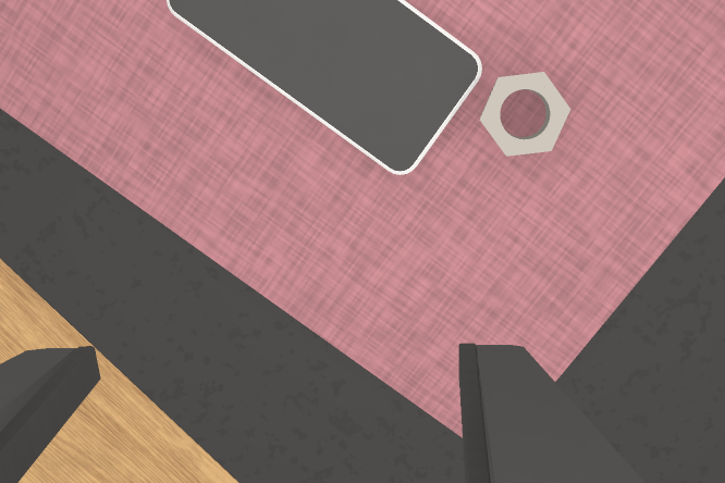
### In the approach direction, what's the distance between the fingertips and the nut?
10 inches.

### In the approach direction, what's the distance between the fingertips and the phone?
11 inches.

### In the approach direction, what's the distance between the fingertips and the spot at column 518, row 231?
10 inches.

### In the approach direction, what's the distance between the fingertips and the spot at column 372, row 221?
11 inches.

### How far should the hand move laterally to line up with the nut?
Right by 3 inches.

